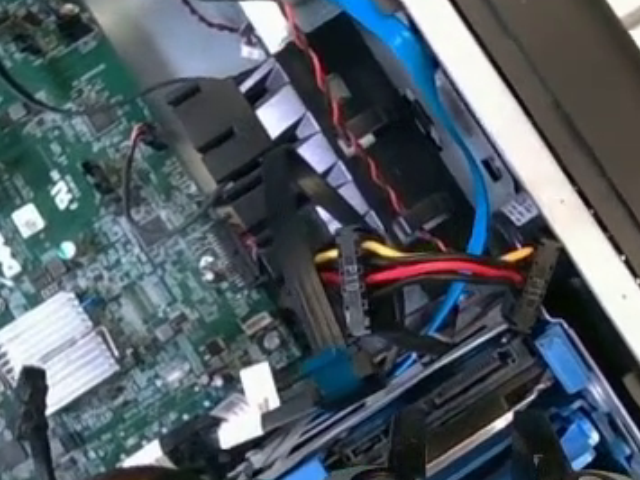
Estimate, in the real 3D scene, the distance from the disk at <444, 399> to pixel <323, 118>. I need it in centimeters. A rough figure will do. Number only.
11

I want the one farther from the camera, the disk at <444, 399> or pixel <69, 226>.
pixel <69, 226>

Estimate the distance between the camera and pixel <426, 24>. I need it in centimeters. A rough figure will do. Number only.
18

Based on this photo, what's the distance between pixel <426, 24> and pixel <92, 439>? I need it in centimeters. A rough figure will do. Number only.
26

Please report how much more distance separates the camera from pixel <42, 94> than from pixel <489, 461>. I need it in centimeters. A rough figure will do. Number only.
13

